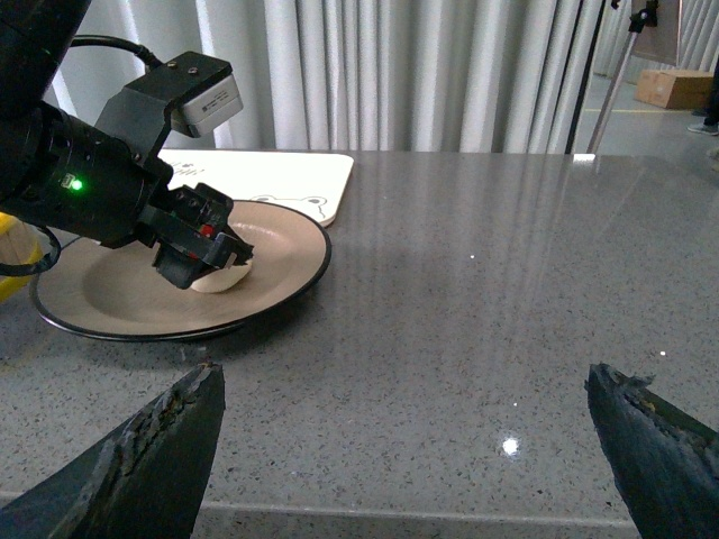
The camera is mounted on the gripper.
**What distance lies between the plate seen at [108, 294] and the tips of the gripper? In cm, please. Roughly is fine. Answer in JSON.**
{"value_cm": 31}

